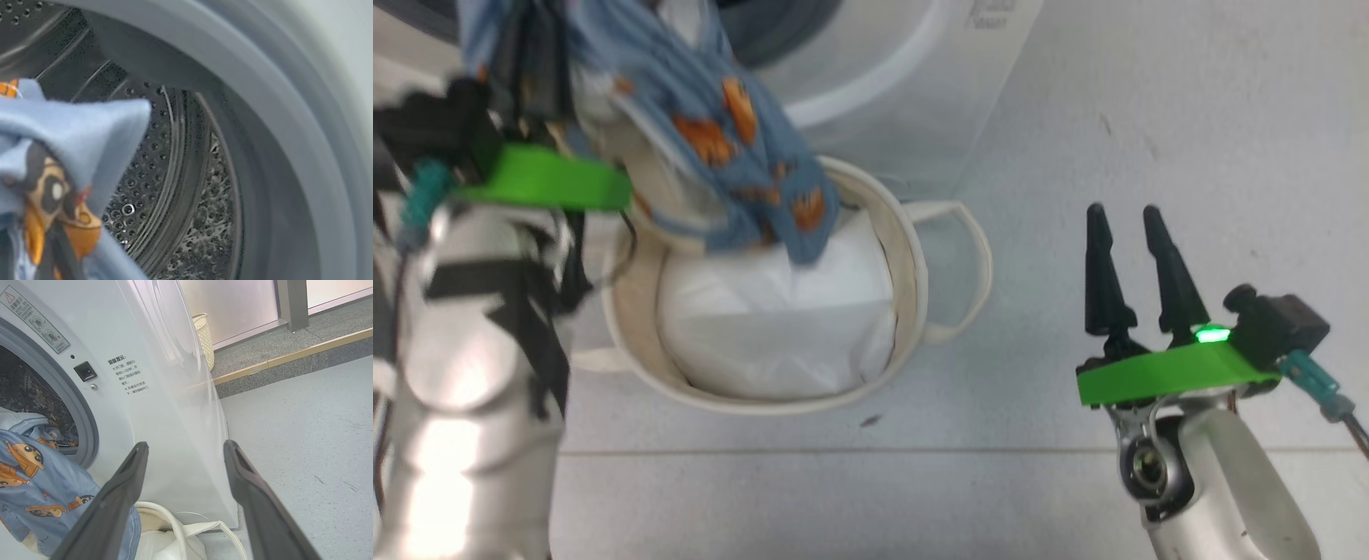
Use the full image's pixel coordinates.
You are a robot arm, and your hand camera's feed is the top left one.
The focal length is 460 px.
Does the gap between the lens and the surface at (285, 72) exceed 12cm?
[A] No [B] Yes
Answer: B
